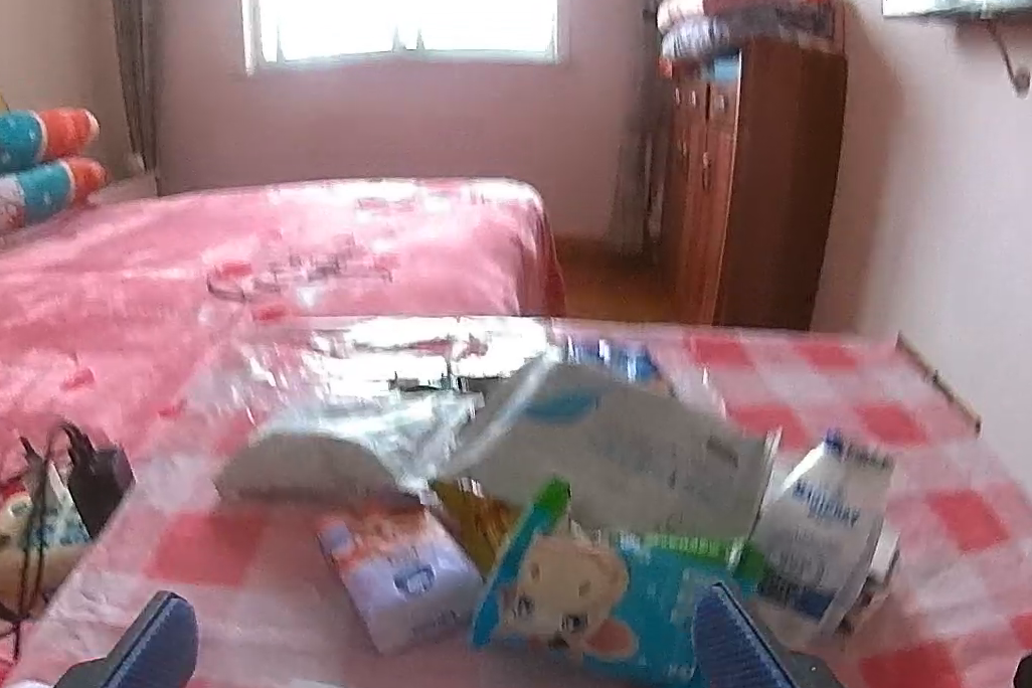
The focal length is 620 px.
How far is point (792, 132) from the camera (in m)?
1.28
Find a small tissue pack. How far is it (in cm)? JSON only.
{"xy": [396, 578], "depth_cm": 24.9}
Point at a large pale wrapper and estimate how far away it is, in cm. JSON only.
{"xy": [614, 447], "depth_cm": 27.3}
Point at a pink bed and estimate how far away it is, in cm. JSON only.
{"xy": [68, 326], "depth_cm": 86.3}
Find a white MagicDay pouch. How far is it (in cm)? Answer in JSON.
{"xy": [821, 543], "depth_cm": 22.1}
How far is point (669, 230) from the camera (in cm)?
213.0
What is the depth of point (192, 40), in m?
2.35
